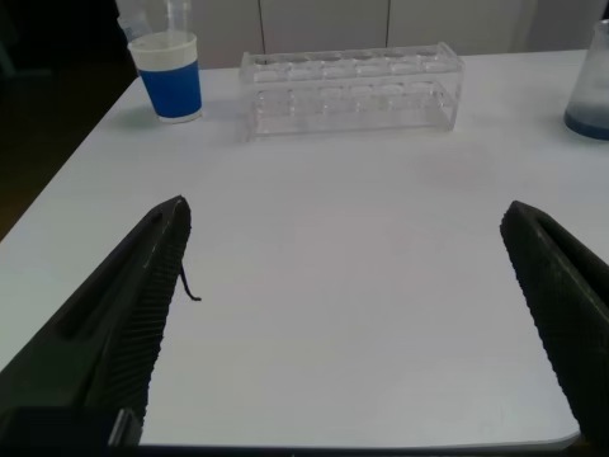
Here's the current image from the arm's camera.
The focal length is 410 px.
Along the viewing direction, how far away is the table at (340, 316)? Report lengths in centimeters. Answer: 27.6
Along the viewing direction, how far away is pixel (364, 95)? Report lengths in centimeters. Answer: 45.8
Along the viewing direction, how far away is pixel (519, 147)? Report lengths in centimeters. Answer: 43.0
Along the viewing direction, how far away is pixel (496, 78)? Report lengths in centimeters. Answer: 57.4
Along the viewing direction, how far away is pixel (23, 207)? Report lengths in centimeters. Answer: 170.1
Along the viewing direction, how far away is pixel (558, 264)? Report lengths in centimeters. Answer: 9.0
